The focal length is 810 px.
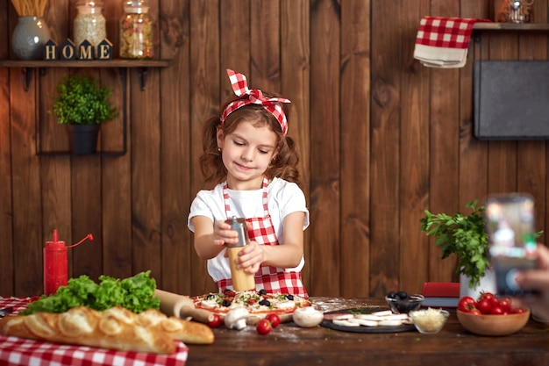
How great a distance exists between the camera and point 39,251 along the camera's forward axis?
3574mm

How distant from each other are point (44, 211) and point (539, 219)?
7.32ft

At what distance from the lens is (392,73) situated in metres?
3.58

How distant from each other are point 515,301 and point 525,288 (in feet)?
0.95

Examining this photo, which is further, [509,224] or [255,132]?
[255,132]

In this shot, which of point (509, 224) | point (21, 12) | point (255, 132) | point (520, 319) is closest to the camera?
point (509, 224)

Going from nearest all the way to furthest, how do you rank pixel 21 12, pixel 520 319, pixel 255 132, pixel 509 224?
pixel 509 224 → pixel 520 319 → pixel 255 132 → pixel 21 12

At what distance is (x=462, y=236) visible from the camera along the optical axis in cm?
206

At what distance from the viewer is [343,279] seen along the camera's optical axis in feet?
12.0

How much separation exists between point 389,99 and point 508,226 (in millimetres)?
2107

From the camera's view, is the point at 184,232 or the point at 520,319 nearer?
the point at 520,319

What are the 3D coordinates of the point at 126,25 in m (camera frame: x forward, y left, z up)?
(3.38, 0.62, 0.66)

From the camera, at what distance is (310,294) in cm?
362

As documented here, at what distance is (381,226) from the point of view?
11.9 ft

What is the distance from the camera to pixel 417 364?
1.77 meters

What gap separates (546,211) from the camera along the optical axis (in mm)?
3684

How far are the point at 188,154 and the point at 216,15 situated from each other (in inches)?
24.5

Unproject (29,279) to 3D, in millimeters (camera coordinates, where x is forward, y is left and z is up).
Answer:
(3596, 1091, -430)

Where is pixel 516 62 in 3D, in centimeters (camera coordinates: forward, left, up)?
(357, -107, 53)

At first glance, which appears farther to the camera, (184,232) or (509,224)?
(184,232)

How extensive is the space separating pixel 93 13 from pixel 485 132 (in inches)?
69.7

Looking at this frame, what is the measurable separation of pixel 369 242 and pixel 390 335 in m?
1.76

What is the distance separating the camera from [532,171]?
3672 millimetres
